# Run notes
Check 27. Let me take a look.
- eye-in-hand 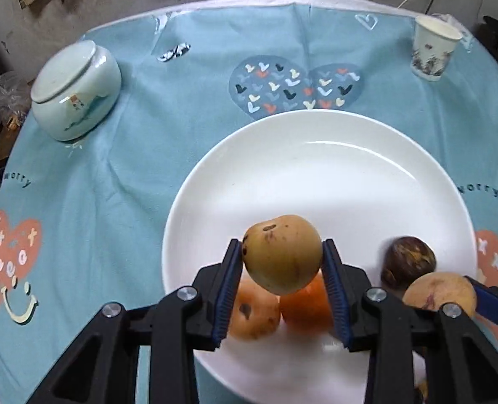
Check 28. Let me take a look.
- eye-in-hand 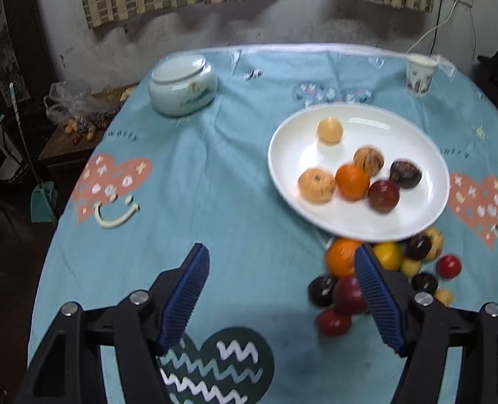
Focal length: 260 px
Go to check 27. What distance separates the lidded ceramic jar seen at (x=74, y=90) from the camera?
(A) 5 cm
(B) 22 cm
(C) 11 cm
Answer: (B) 22 cm
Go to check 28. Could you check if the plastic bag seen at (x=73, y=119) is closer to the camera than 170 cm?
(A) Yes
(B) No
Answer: (A) Yes
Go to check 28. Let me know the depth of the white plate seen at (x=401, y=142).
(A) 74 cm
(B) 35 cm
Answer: (B) 35 cm
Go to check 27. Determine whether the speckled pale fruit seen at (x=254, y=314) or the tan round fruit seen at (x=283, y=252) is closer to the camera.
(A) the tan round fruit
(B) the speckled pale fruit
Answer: (A) the tan round fruit
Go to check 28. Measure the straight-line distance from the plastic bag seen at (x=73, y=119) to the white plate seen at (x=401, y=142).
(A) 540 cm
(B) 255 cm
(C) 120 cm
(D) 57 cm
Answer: (C) 120 cm
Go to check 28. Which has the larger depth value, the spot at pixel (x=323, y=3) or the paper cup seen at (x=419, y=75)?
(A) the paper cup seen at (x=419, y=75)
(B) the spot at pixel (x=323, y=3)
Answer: (B) the spot at pixel (x=323, y=3)
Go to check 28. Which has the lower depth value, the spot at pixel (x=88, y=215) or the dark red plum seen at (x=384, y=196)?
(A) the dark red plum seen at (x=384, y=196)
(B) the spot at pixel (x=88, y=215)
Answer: (A) the dark red plum seen at (x=384, y=196)
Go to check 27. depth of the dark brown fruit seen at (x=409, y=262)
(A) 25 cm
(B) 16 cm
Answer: (B) 16 cm
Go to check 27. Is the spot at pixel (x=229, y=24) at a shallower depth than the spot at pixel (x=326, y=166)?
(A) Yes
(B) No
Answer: (B) No
